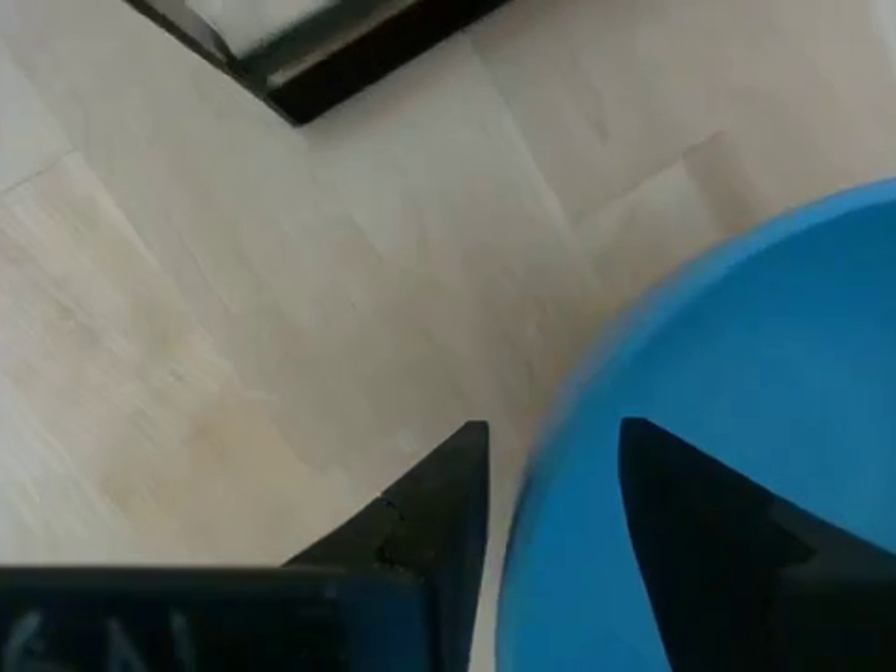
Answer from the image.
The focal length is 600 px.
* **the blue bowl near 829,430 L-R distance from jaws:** 2.9 inches to the right
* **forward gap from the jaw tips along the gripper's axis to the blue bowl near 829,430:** 1.4 inches
